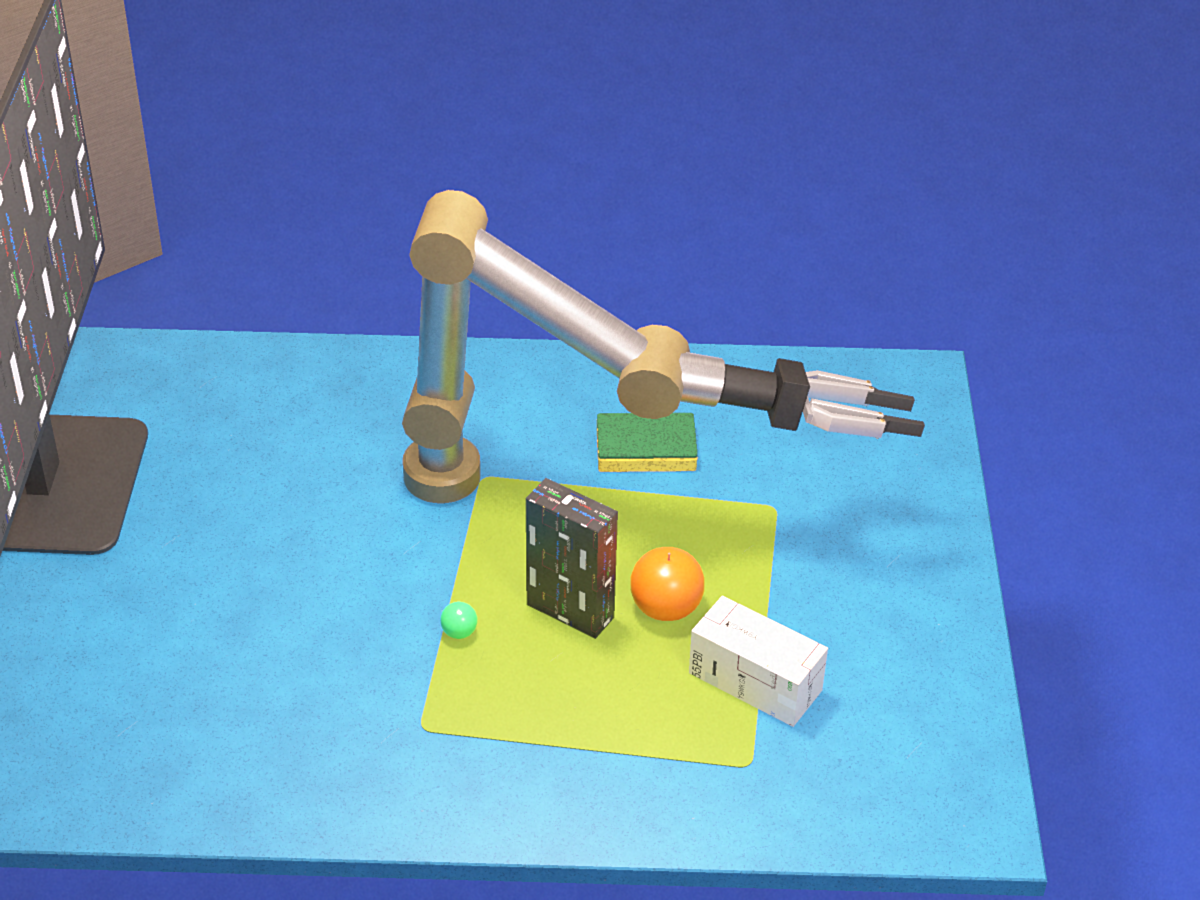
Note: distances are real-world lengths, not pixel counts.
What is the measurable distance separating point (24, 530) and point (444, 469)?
1.553ft

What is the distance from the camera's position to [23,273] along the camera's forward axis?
2276 millimetres

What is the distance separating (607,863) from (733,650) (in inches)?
10.30

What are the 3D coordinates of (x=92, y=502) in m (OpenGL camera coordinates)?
(-0.575, -0.060, -2.439)

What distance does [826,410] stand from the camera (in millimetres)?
2264

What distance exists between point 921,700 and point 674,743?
0.269 m

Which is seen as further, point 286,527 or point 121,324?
point 121,324

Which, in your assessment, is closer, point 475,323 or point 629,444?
point 629,444

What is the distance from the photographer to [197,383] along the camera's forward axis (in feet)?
8.546

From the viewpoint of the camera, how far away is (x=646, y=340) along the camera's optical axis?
2247 millimetres

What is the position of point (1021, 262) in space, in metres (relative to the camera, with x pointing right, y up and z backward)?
(0.754, 0.336, -3.849)

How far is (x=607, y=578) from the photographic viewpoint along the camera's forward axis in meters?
2.272

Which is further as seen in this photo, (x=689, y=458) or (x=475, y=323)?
(x=475, y=323)

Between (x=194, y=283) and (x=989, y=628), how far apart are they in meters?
1.886

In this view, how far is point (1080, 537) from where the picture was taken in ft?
10.979

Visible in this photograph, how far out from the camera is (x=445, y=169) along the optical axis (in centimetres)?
402.3

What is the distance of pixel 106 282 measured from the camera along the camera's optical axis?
3762mm
